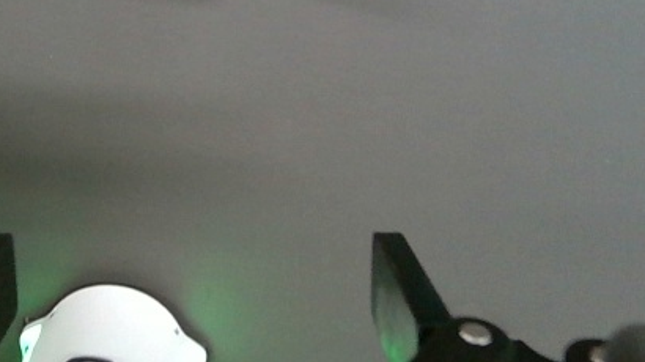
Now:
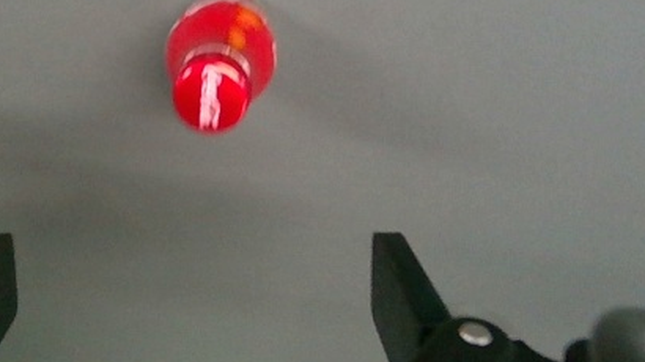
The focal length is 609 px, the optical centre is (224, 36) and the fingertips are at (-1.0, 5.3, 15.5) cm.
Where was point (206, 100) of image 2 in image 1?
out of view
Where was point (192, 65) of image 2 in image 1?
out of view
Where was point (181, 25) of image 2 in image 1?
out of view
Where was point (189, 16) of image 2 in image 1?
out of view
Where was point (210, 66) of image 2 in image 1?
out of view
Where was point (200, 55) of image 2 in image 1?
out of view
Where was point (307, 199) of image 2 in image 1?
[296, 50]
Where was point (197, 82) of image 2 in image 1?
out of view
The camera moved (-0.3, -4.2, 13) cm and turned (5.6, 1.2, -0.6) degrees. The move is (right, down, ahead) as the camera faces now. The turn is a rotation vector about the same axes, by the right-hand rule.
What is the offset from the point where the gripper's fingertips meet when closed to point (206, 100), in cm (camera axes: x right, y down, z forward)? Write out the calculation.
Match in image 1: out of view, so can't triangulate
Depth by eye ≈ 20.5 cm
Right of the camera = (x − centre x) × depth / focal length = (206 − 224) × 20.5 / 609 = -0.6 cm
Down from the camera = (y − centre y) × depth / focal length = (100 − 36) × 20.5 / 609 = 2.2 cm
Offset = (right, down, depth) − fingertips = (-0.6, 2.2, 20.5) − (-1.0, 5.3, 15.5) = (0.4, -3.1, 5.0) cm
Between the fingers? no
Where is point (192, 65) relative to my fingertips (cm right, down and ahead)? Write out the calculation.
Match in image 1: out of view, so can't triangulate
Depth by eye ≈ 20.9 cm
Right of the camera = (x − centre x) × depth / focal length = (192 − 224) × 20.9 / 609 = -1.1 cm
Down from the camera = (y − centre y) × depth / focal length = (65 − 36) × 20.9 / 609 = 1.0 cm
Offset = (right, down, depth) − fingertips = (-1.1, 1.0, 20.9) − (-1.0, 5.3, 15.5) = (-0.1, -4.3, 5.4) cm
Between the fingers? no
